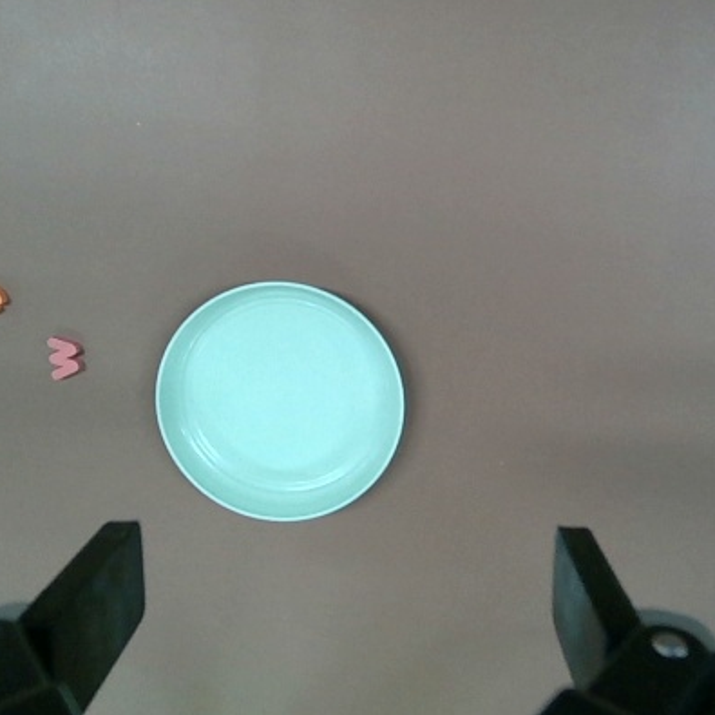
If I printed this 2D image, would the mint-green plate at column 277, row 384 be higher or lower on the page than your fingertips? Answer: higher
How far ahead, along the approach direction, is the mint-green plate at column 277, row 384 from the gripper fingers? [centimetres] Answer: 40.9
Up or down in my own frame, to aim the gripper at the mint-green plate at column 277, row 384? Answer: down
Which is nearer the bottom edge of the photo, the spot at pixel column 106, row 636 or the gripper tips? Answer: the spot at pixel column 106, row 636
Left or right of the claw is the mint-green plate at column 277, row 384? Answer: left
